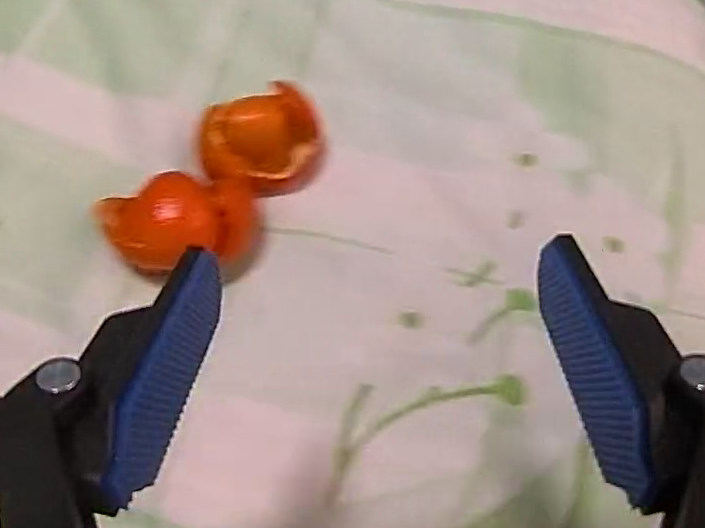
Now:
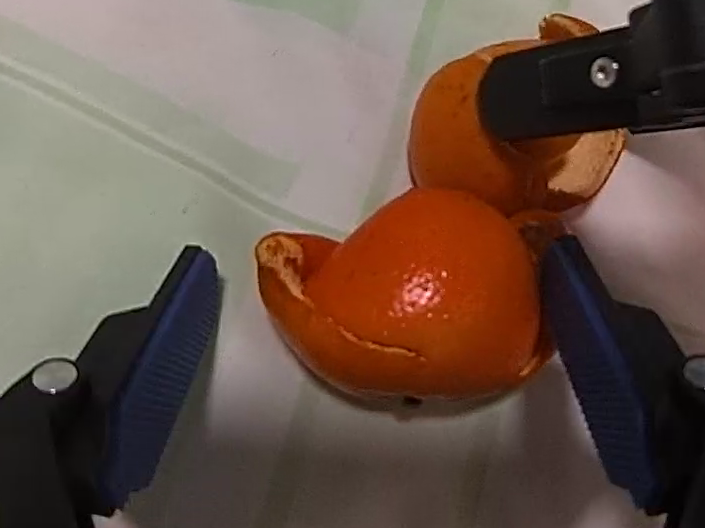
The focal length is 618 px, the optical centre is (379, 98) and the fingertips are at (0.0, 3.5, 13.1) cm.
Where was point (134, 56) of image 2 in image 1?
[62, 125]
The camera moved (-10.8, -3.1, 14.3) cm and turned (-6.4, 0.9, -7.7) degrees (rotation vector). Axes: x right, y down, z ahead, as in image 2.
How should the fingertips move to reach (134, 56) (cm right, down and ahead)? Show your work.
In image 1: (62, 125)
Lens distortion: too large to triangulate
Depth ≈ 15.2 cm
Right of the camera ≈ -6.4 cm
Down from the camera ≈ -1.1 cm
Offset = (right, down, depth) - fingertips = (-6.4, -1.1, 15.2) - (0.0, 3.5, 13.1) = (-6.4, -4.6, 2.1) cm
Is that point where the fingertips would close? no
